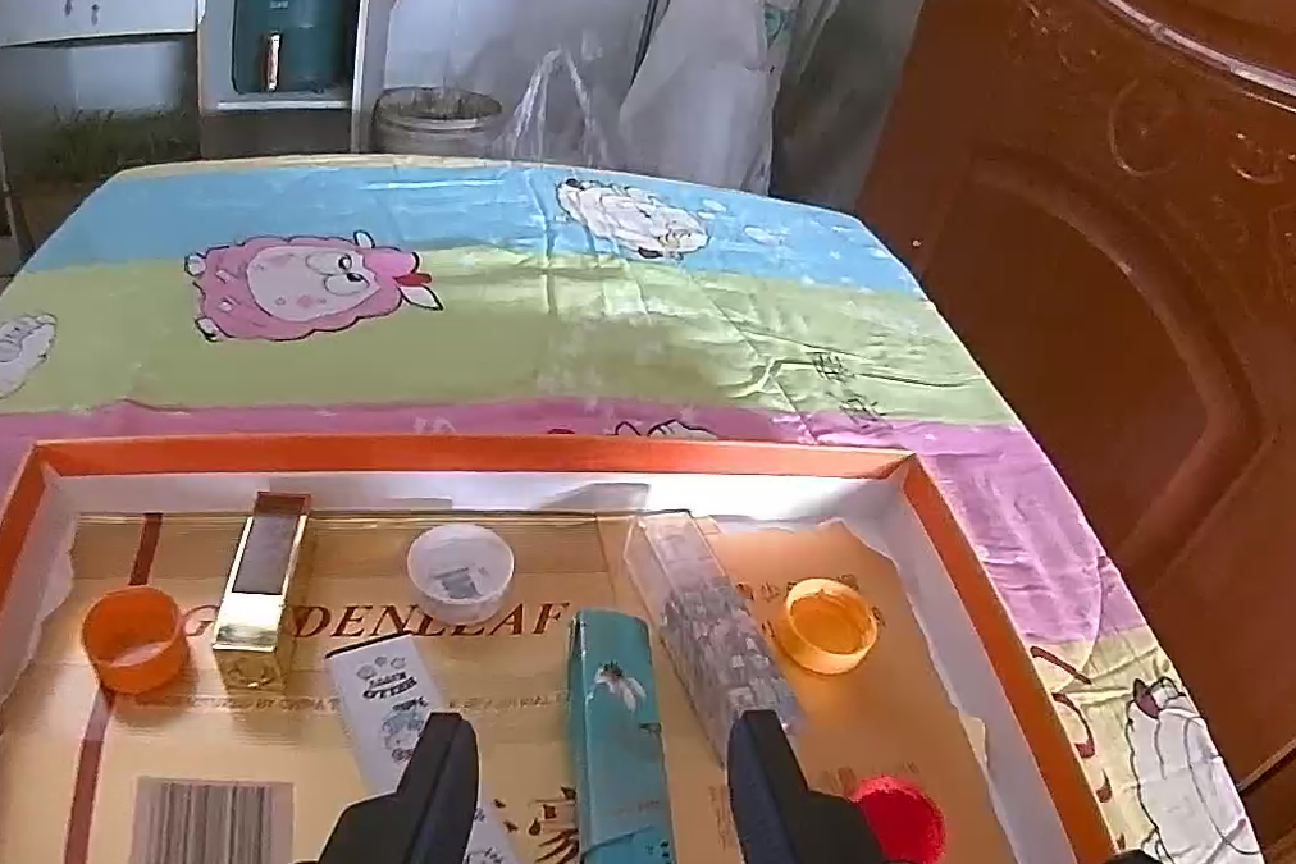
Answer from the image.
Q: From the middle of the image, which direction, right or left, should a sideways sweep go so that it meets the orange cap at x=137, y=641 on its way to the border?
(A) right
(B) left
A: (B) left
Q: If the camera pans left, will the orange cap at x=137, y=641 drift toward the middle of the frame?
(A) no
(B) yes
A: (B) yes
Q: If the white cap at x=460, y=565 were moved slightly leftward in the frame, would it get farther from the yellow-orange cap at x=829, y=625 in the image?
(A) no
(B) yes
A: (B) yes
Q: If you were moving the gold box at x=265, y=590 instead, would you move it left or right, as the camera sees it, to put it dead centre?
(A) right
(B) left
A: (A) right
